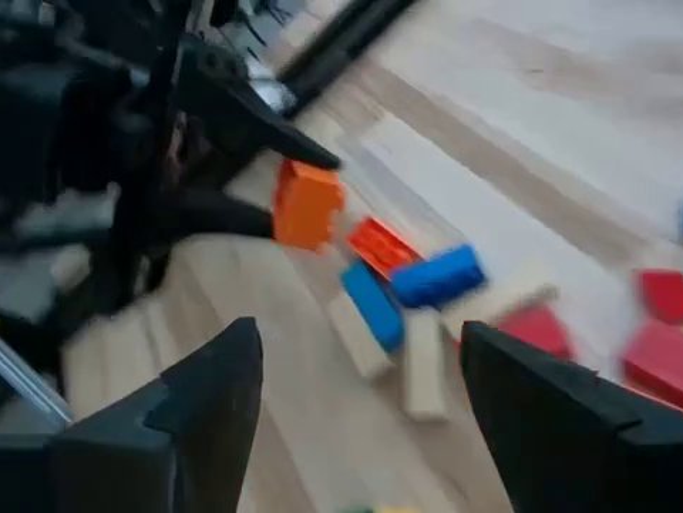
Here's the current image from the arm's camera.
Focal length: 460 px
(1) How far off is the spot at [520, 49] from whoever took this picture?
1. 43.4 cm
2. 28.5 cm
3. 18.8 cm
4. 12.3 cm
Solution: 1. 43.4 cm
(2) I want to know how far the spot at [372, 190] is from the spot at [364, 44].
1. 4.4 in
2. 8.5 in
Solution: 2. 8.5 in
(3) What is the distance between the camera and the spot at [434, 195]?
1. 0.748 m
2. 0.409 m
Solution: 2. 0.409 m
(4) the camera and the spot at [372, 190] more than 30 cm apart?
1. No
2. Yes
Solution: 2. Yes
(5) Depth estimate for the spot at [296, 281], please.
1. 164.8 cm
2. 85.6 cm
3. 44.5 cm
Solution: 3. 44.5 cm
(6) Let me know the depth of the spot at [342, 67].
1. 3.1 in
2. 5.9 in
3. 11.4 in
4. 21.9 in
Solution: 4. 21.9 in
